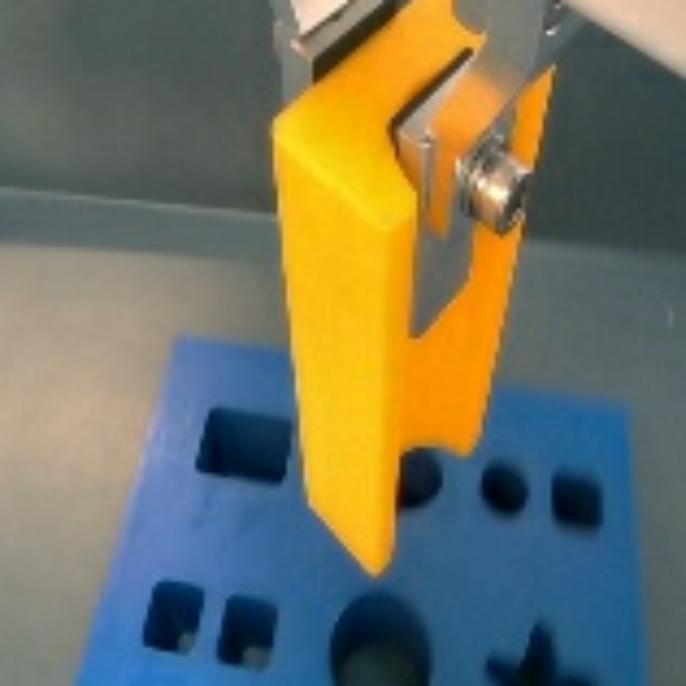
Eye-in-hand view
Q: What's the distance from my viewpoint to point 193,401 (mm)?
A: It's about 334 mm away.
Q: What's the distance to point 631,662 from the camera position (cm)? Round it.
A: Roughly 27 cm from the viewpoint.
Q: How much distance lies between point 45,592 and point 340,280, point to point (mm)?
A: roughly 285 mm
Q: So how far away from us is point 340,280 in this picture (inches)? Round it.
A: The camera is 5 in from point 340,280.
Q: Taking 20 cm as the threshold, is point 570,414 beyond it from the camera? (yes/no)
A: yes
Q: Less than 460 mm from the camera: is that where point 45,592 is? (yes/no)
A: yes
